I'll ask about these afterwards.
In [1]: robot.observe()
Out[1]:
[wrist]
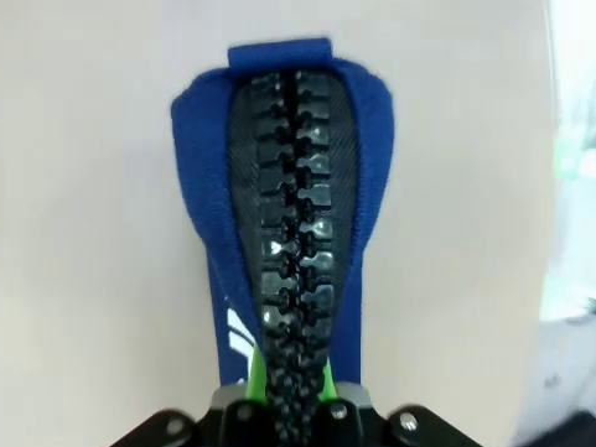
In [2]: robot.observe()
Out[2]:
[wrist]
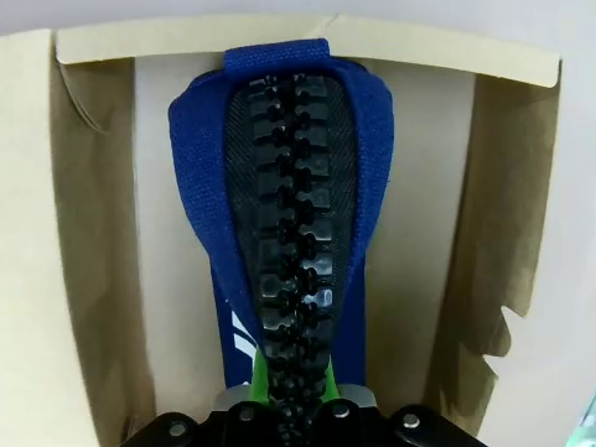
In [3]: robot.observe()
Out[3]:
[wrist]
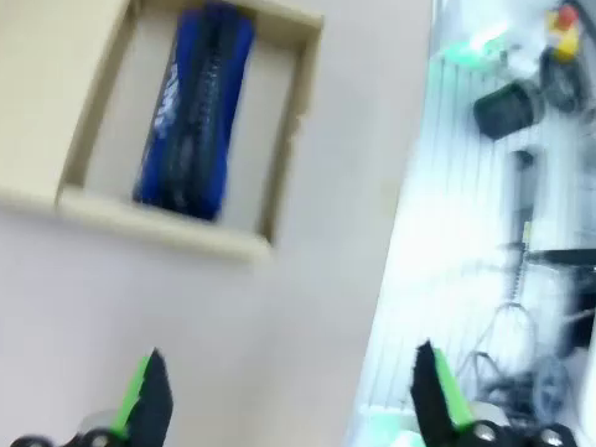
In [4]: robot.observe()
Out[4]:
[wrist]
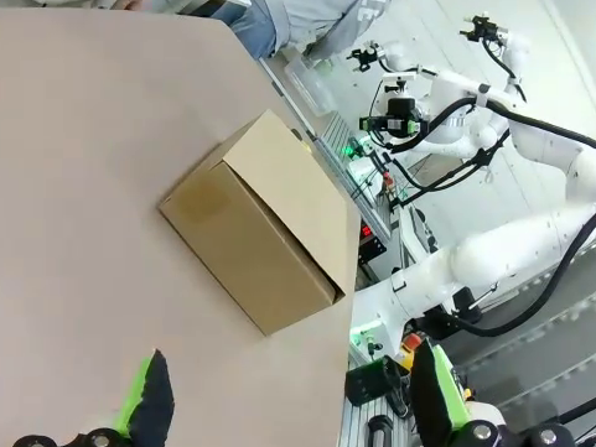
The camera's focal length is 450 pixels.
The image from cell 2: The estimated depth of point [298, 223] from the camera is 0.104 m.
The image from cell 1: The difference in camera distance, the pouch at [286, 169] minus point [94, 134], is -0.146 m.
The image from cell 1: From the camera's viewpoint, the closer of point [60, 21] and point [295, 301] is point [295, 301].
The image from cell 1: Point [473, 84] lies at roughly 0.288 m from the camera.
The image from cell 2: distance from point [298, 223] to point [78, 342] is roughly 0.120 m
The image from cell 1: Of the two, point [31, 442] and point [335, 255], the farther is point [31, 442].
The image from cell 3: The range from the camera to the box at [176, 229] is 0.339 m.
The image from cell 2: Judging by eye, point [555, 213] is 0.246 m from the camera.
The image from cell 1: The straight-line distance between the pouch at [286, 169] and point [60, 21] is 0.219 m.
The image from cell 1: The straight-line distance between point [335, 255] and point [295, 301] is 0.014 m.
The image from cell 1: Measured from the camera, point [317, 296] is 0.102 m away.
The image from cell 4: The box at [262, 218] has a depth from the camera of 0.411 m.
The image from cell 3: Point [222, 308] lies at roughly 0.433 m from the camera.
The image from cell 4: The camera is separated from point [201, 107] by 0.637 m.
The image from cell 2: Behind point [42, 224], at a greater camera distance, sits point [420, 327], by 0.118 m.
